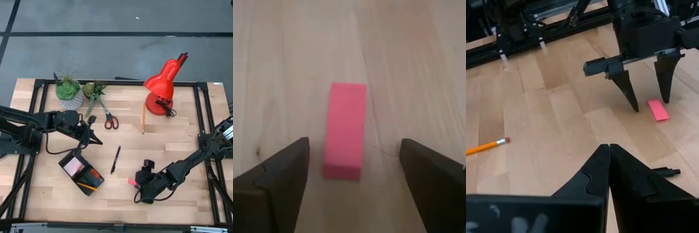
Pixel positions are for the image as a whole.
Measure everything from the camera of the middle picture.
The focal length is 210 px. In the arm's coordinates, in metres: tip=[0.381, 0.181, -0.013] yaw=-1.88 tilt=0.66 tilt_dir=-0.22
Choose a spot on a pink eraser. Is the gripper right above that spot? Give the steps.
Pink eraser: pixel (346, 140)
Going straight down, the gripper lands at: (357, 151)
Gap right in the image ≈ -0.004 m
Gap up in the image ≈ 0.004 m
Image right, in the arm's axes = (cos(yaw), sin(yaw)) = (cos(-1.88), sin(-1.88)) = (-0.304, -0.953)
Image up, in the arm's axes = (-sin(yaw), cos(yaw)) = (0.953, -0.304)
Move = gap right × image right + gap up × image up = -0.004 × (-0.304, -0.953) + 0.004 × (0.953, -0.304) = (0.005, 0.003) m
Target = tip + move = (0.381, 0.181) + (0.005, 0.003) = (0.386, 0.184) m
Length of the move = √(0.005² + 0.003²) = 0.006 m
Lined up (within 0.02 m)? 0.006 < 0.02, so yes
